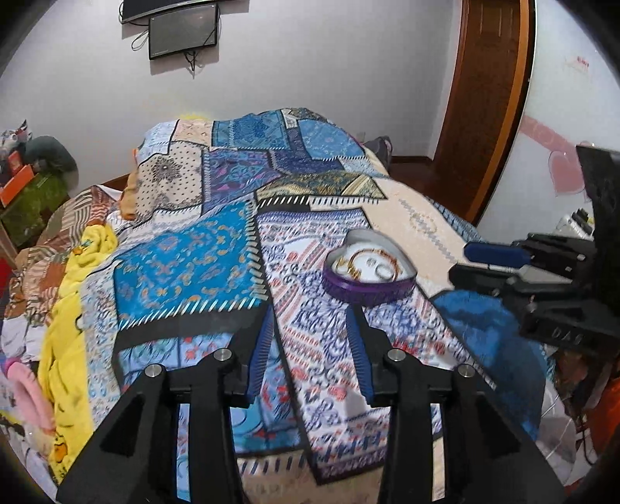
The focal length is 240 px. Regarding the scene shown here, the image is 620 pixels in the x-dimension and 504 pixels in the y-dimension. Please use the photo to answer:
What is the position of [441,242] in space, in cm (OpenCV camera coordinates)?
(21.1, -1.2, 34.4)

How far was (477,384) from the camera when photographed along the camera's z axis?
0.06m

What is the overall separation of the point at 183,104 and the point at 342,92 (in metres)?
1.05

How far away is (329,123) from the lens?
798 mm

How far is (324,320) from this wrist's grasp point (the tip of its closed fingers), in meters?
0.10

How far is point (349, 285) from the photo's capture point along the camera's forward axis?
8.79 inches

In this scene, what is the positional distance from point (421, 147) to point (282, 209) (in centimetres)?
216.7

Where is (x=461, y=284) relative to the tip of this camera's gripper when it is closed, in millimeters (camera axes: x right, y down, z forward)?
(101, -12, 5)

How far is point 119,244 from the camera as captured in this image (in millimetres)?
459

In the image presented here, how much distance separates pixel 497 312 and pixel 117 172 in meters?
1.86

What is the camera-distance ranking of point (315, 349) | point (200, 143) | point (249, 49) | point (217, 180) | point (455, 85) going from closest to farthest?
point (315, 349)
point (217, 180)
point (200, 143)
point (249, 49)
point (455, 85)

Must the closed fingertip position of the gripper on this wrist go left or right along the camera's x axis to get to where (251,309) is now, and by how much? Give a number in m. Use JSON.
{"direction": "left", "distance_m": 0.059}

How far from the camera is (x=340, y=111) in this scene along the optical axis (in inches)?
58.66

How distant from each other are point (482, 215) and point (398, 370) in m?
1.39

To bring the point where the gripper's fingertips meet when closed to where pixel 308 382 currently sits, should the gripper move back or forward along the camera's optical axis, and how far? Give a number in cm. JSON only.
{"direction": "forward", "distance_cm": 5.6}

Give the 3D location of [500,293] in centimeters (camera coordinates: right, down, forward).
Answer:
(11.4, 2.6, 10.8)

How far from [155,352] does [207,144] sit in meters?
0.65

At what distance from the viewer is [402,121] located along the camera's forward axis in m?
1.69

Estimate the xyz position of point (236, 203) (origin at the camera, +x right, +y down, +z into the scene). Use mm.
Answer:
(-126, -78, 383)

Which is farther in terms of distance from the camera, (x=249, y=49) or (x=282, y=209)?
(x=249, y=49)

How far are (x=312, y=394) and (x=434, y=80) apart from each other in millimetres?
2291

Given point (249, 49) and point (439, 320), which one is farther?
point (249, 49)

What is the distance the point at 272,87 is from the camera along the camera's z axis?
121.5cm

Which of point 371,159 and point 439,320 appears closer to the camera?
point 439,320

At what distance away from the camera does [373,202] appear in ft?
1.32

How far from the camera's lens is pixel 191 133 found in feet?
2.08

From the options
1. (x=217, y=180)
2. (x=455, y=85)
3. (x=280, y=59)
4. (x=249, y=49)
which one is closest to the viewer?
(x=217, y=180)
